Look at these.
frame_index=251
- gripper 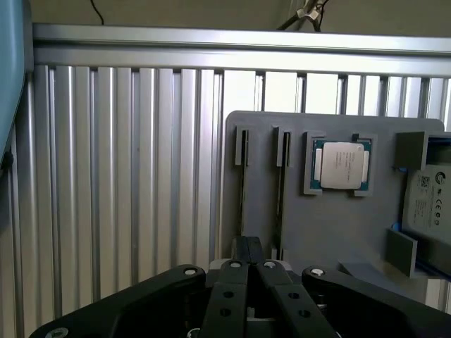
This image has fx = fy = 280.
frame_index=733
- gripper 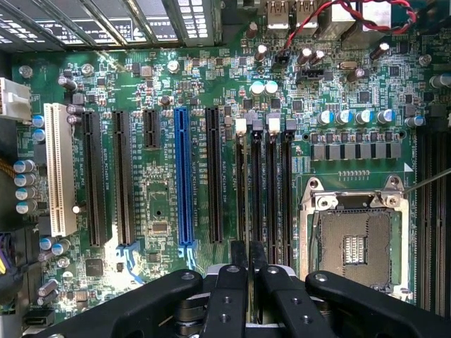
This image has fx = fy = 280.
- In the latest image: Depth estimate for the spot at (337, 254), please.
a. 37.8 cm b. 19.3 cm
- b
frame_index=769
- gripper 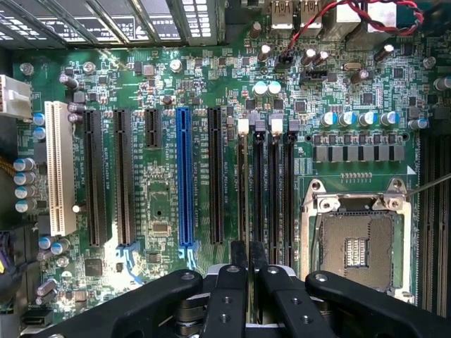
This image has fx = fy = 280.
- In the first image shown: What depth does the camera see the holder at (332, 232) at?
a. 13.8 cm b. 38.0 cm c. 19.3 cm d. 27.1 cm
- d
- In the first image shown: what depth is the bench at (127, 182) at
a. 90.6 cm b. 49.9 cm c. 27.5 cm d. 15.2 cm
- c
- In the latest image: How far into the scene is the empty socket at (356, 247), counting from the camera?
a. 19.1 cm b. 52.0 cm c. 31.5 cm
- a
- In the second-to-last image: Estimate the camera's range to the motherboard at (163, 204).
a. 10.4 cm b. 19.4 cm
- b
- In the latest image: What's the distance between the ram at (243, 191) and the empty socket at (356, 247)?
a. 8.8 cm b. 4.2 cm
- a
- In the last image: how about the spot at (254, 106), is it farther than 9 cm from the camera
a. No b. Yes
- b
